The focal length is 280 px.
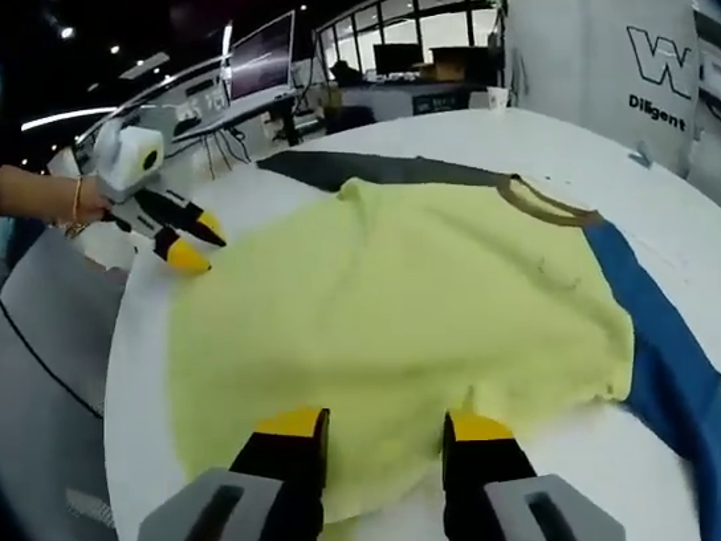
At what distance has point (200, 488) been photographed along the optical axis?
0.05 meters

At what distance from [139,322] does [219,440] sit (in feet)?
0.62

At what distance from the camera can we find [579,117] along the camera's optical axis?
1496 mm

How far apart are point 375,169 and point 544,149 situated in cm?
34.4

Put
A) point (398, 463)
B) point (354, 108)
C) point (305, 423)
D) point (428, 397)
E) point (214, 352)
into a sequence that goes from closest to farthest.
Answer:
1. point (305, 423)
2. point (398, 463)
3. point (428, 397)
4. point (214, 352)
5. point (354, 108)

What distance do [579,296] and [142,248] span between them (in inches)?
23.12

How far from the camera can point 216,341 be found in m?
0.19

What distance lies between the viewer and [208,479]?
51 mm

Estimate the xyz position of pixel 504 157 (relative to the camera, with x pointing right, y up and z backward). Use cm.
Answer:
(23.3, 19.0, -39.1)

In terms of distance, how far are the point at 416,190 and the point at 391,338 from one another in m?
0.20

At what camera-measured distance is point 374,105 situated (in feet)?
7.28

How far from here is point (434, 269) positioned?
0.21m

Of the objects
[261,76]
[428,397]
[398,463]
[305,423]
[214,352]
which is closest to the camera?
[305,423]

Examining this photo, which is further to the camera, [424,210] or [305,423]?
[424,210]

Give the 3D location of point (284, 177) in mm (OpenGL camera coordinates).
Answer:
(-130, 158, -443)

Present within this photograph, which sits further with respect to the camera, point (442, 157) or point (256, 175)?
point (256, 175)

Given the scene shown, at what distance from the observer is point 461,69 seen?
1784mm

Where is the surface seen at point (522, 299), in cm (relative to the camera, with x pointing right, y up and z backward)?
(11.4, -1.9, -17.3)

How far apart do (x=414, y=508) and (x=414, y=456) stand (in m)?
0.03

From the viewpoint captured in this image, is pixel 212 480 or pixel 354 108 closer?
pixel 212 480

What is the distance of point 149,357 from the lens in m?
0.19

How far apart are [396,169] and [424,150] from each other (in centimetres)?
10.1

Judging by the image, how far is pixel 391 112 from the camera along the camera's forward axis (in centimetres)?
207.4
